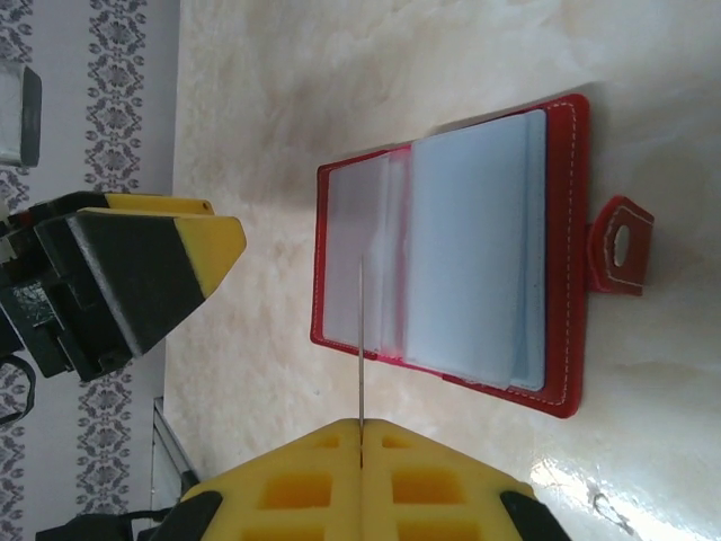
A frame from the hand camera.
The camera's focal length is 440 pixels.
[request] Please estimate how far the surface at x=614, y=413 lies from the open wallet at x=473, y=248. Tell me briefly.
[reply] ~7.1 centimeters
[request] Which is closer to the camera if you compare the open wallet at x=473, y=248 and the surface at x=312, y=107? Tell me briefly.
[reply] The open wallet at x=473, y=248, it seems.
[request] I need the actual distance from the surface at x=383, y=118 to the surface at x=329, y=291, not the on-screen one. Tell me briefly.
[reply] It's about 9.7 centimeters.
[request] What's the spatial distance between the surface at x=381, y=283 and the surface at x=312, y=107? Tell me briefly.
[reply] Around 14.4 centimeters, point to point.
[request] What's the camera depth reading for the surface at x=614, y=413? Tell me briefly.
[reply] Around 13.4 centimeters.
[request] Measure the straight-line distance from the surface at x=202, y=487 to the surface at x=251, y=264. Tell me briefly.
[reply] I get 32.0 centimeters.
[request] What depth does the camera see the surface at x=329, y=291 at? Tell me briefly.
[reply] Approximately 24.9 centimeters.
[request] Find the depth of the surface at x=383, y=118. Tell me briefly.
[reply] Its depth is about 23.0 centimeters.
